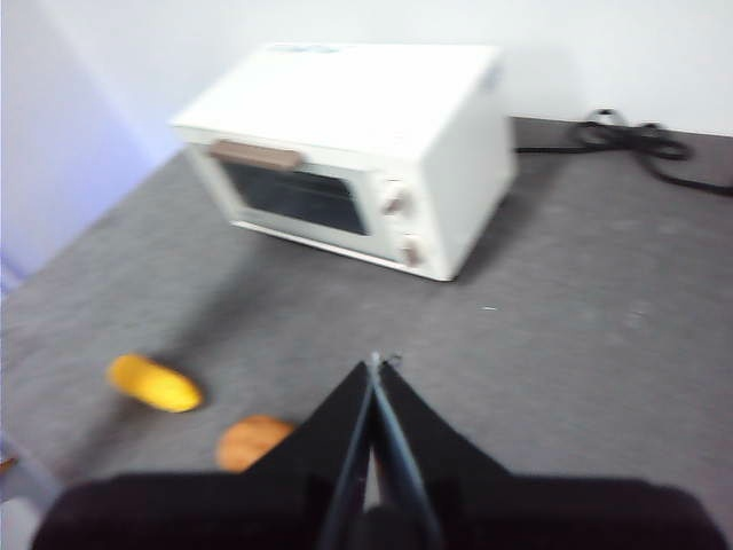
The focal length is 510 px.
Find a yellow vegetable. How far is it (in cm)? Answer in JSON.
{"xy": [156, 384], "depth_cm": 59.0}
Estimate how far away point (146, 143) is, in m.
1.50
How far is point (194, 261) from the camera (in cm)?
77.6
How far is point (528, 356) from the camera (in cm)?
53.6
